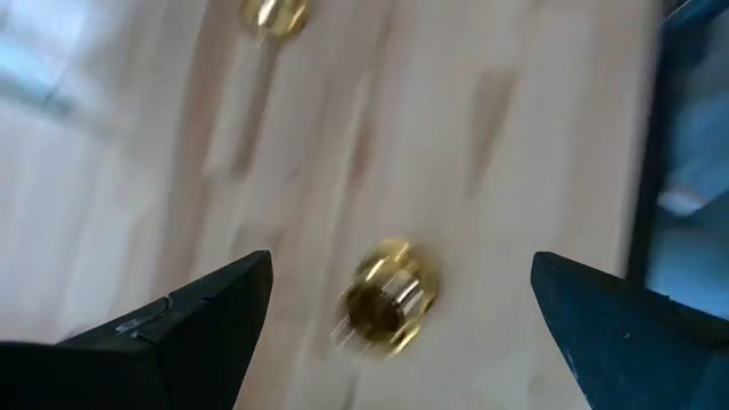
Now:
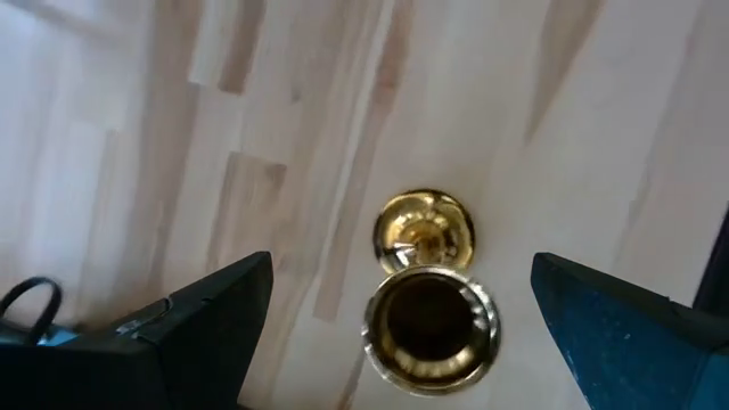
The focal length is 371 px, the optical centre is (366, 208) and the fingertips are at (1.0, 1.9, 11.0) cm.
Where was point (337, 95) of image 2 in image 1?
[322, 175]
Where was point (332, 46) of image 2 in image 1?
[316, 137]
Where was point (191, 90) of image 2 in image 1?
[207, 179]
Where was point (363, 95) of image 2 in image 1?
[341, 178]
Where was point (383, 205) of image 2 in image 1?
[363, 255]
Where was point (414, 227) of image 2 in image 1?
[389, 271]
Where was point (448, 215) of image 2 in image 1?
[416, 262]
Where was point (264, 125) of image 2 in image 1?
[266, 201]
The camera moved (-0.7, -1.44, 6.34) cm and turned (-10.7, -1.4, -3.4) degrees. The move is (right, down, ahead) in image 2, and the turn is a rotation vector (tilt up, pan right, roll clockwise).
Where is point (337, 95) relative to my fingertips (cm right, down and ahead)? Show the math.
Same point in image 1: (322, 175)
Lens distortion: small
Without the rotation = (322, 175) rotated by (10.7, 1.4, 3.4) degrees = (334, 101)
Disparity in y = 101 - 95 = 6 px, too small to triangulate
Estimated depth ≈ 25.2 cm
Right of the camera = (x - centre x) * depth / focal length = (337 - 366) * 25.2 / 371 = -2.0 cm
Down from the camera = (y - centre y) * depth / focal length = (95 - 208) * 25.2 / 371 = -7.7 cm
Offset = (right, down, depth) - fingertips = (-2.0, -7.7, 25.2) - (1.0, 1.9, 11.0) = (-3.0, -9.6, 14.2) cm
Between the fingers? no
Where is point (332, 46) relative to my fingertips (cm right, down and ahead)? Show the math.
Same point in image 1: (316, 137)
Lens distortion: small, but the parallax is too slight for a reliable depth
Estimated depth ≈ 25.0 cm
Right of the camera = (x - centre x) * depth / focal length = (332 - 366) * 25.0 / 371 = -2.3 cm
Down from the camera = (y - centre y) * depth / focal length = (46 - 208) * 25.0 / 371 = -10.9 cm
Offset = (right, down, depth) - fingertips = (-2.3, -10.9, 25.0) - (1.0, 1.9, 11.0) = (-3.3, -12.8, 14.0) cm
Between the fingers? no
